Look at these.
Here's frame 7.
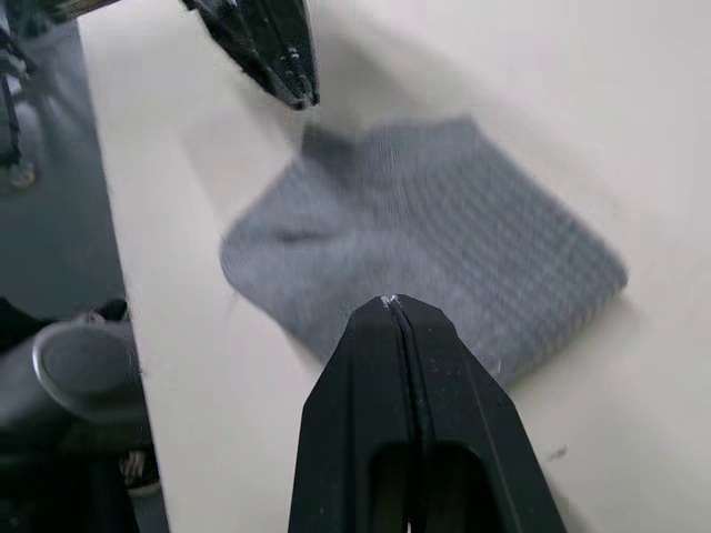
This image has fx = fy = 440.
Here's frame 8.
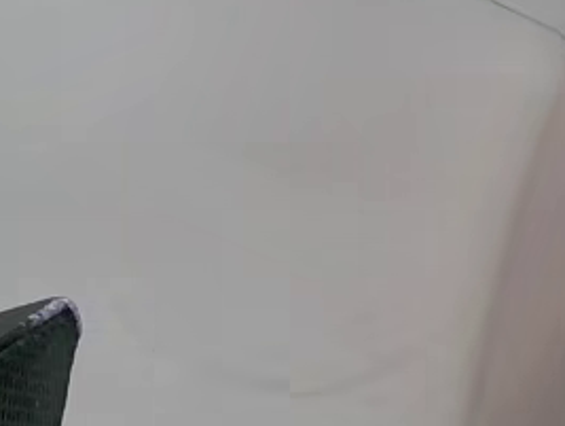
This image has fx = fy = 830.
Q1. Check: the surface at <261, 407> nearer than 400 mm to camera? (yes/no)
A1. yes

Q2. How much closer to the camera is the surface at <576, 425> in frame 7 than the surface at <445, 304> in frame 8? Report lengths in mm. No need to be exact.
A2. 111 mm

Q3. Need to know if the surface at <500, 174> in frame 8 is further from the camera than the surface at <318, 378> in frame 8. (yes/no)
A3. yes

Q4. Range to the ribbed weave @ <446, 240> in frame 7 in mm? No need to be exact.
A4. 137 mm

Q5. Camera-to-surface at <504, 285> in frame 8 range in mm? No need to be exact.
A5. 223 mm

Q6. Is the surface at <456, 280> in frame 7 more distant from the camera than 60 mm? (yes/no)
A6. yes

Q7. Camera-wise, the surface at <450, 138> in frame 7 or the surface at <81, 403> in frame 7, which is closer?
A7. the surface at <450, 138> in frame 7

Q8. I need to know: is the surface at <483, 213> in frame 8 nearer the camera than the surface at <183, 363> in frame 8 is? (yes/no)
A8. no

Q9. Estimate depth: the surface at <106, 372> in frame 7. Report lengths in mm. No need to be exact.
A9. 309 mm

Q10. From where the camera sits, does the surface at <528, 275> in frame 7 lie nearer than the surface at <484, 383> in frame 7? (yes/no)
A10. no

